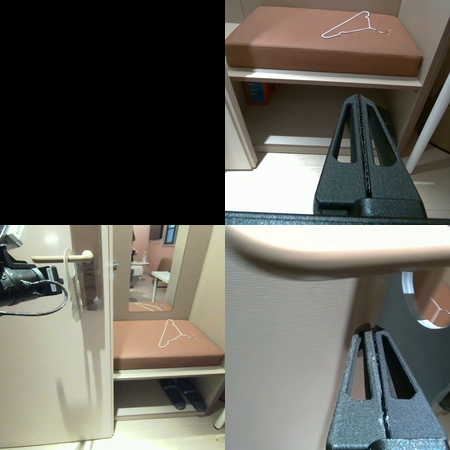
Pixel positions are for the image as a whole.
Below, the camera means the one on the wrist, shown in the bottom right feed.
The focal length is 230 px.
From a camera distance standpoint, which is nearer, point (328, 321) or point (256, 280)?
point (256, 280)

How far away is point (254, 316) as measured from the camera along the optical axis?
0.19 m

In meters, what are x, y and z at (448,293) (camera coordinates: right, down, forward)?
(0.499, -0.197, 0.992)

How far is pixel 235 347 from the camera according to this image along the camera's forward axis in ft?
0.66

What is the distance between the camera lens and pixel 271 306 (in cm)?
18.4

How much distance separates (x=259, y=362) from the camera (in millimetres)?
226

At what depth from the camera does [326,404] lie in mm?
347

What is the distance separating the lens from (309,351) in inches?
9.46

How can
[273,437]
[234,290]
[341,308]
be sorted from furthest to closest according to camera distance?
[273,437]
[341,308]
[234,290]

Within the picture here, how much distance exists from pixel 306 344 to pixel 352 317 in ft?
0.17

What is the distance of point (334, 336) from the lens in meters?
0.24

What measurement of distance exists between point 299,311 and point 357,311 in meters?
0.05

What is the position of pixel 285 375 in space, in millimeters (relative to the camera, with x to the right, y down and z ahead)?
(-58, 43, 256)

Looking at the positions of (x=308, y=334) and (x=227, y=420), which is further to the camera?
(x=227, y=420)

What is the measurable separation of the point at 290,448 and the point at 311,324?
313 millimetres

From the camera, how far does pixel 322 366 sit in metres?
0.27

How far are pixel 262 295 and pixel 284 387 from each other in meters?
0.13
